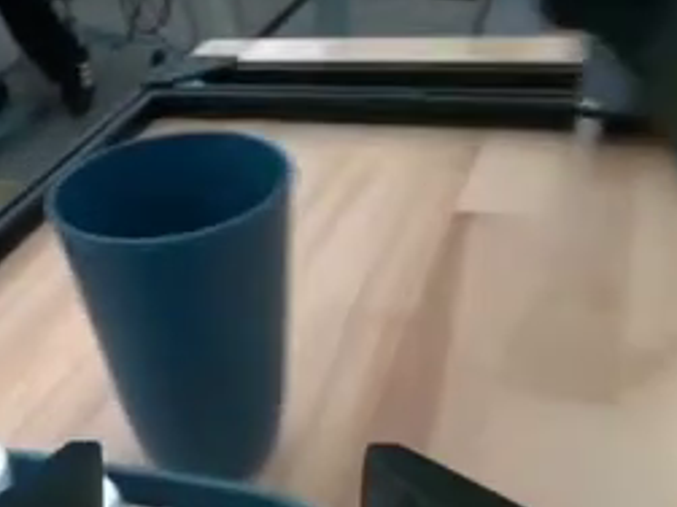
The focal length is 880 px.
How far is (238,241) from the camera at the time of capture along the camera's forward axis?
10.89 inches

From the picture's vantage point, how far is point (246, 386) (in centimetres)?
31.2

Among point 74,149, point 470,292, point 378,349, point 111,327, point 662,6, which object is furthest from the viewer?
point 74,149

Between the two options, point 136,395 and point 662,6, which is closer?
point 662,6

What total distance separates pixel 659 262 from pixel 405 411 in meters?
0.167

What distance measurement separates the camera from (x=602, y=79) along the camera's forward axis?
0.613 metres

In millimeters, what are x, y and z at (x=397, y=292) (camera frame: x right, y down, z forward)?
(28, 21, 459)

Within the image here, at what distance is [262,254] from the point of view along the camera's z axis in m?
0.288

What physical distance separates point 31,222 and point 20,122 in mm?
2668

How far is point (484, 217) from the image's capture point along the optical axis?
0.521m

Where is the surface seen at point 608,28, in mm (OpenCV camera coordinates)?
(47, -40, 174)

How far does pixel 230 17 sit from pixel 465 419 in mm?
3276

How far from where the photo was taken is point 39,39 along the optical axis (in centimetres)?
284.4

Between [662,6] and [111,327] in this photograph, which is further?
[111,327]

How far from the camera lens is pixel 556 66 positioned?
26.11 inches

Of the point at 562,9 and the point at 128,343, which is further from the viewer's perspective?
the point at 128,343

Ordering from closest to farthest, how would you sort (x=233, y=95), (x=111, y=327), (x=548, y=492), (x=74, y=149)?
1. (x=111, y=327)
2. (x=548, y=492)
3. (x=74, y=149)
4. (x=233, y=95)

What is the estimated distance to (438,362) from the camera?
0.407m

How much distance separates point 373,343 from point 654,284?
0.138m

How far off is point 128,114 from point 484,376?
0.373m

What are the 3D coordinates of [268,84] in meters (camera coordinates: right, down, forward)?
(-0.057, -0.129, 0.693)

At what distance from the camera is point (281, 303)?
31.2 cm

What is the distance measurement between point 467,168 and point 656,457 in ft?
0.848
